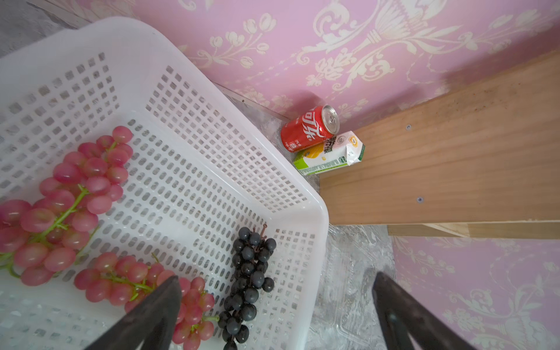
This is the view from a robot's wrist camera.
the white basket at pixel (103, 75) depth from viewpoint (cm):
19
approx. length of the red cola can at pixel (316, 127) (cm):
12
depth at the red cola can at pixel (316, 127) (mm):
361
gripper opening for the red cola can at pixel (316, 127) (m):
0.06
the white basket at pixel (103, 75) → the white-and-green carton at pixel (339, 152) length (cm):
34
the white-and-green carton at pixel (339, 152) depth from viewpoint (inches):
14
